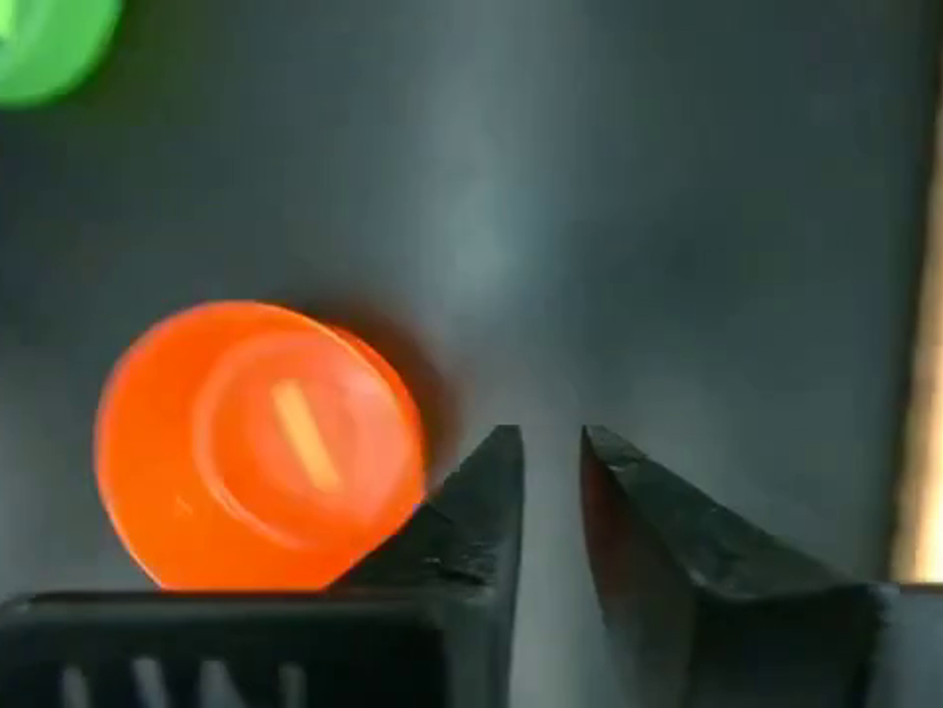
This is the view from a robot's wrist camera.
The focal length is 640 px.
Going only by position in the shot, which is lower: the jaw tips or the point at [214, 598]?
The point at [214, 598].
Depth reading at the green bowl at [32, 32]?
Approx. 224 mm.
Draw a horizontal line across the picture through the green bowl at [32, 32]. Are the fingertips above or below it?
Below.
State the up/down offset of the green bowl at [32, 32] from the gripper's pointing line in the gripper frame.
Up: 84 mm.
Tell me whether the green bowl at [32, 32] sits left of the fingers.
Yes.
